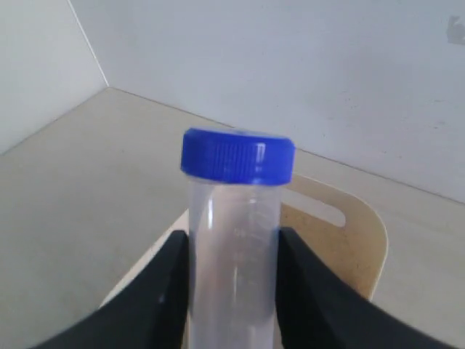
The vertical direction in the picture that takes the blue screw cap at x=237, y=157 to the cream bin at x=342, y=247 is down.
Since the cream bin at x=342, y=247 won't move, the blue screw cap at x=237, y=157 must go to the right in the image to meet it.
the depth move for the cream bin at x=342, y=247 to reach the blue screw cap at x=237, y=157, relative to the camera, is closer
